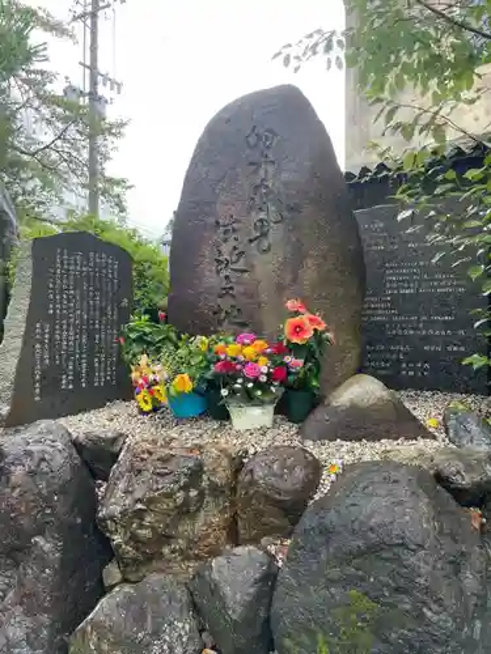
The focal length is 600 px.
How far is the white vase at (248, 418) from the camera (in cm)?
319.7
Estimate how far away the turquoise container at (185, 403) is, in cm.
345.1
